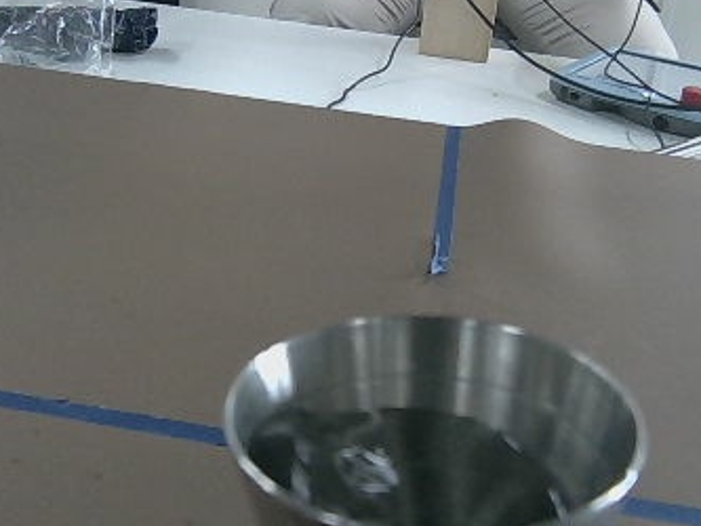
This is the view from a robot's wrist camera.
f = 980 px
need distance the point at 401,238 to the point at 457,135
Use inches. 7.4 inches
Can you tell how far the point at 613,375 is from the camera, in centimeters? 43.2 centimeters
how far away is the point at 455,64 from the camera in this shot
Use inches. 50.4 inches
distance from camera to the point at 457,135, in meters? 0.699 meters
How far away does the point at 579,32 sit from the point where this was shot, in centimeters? 150.3 centimeters
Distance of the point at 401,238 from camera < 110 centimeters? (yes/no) yes
